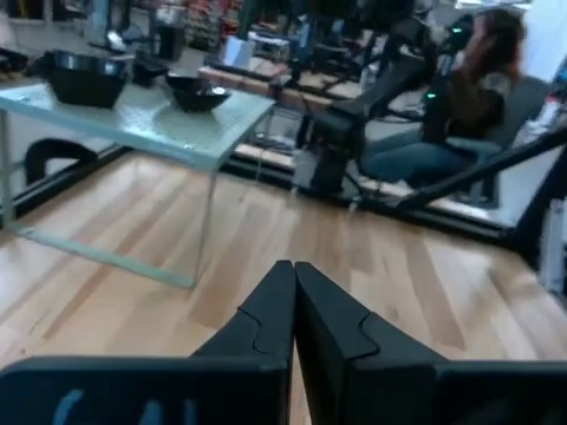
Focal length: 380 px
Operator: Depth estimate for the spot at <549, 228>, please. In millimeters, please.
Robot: 635
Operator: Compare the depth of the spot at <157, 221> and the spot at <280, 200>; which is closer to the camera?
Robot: spot at <157, 221>
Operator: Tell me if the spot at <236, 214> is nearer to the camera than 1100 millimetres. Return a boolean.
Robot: True
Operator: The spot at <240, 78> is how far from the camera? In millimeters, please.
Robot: 1601
